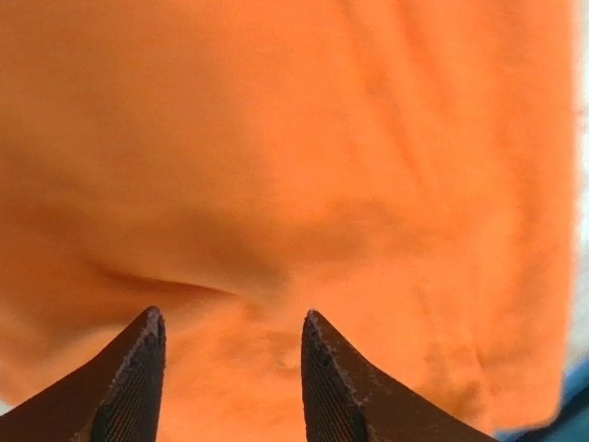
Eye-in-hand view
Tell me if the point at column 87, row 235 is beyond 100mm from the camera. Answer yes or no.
Yes.
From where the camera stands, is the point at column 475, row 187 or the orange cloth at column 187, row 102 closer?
The orange cloth at column 187, row 102 is closest.
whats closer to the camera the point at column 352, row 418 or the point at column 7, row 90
The point at column 352, row 418, it seems.
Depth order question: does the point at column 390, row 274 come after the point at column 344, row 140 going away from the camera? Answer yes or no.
Yes.
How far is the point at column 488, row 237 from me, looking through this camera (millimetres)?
Depth: 185mm.
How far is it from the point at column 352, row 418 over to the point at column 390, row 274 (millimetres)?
107mm
